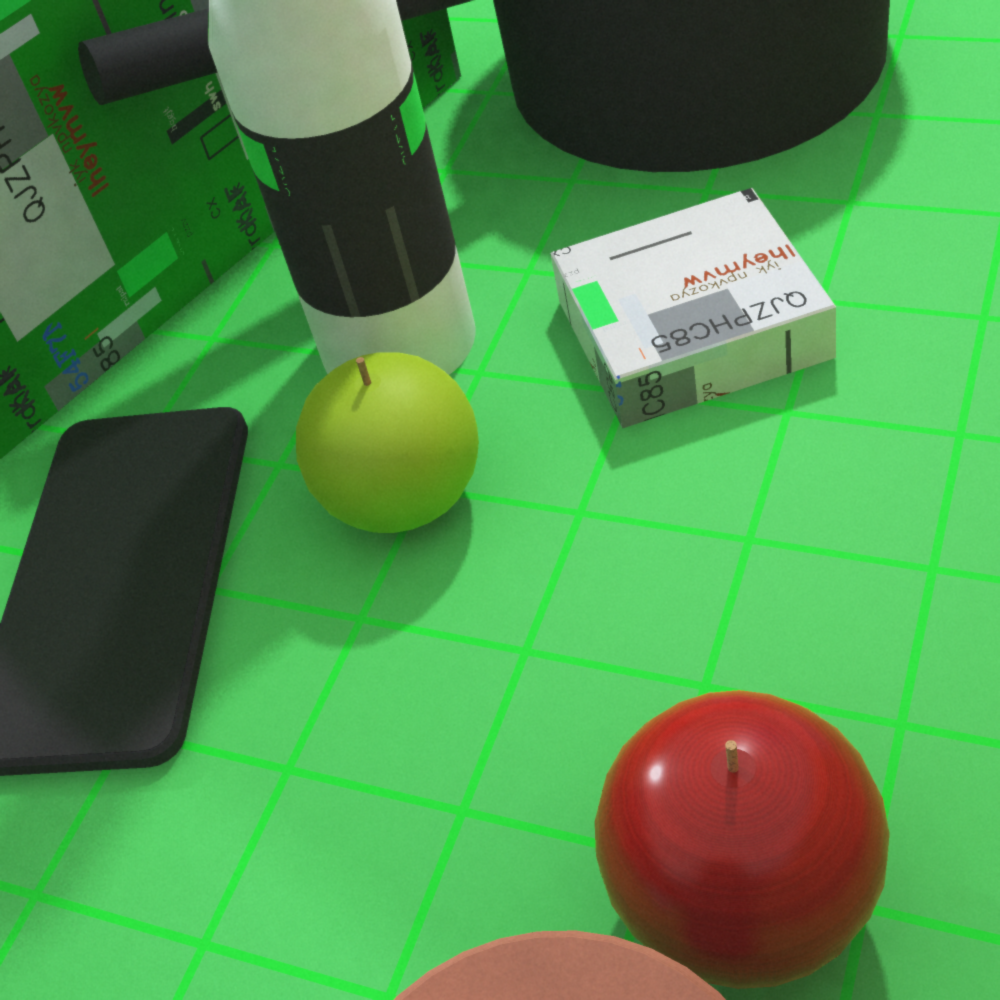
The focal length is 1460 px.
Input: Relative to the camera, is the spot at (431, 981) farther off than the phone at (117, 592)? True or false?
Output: false
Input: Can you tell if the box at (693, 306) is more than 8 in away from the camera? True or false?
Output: true
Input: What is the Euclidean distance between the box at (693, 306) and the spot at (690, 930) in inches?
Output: approximately 9.4 in
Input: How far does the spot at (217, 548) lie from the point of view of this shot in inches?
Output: approximately 19.4 in
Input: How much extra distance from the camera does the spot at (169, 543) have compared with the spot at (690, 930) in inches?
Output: approximately 6.3 in
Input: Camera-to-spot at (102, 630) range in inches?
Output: approximately 18.7 in
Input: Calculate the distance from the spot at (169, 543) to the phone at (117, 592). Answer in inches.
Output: approximately 1.0 in
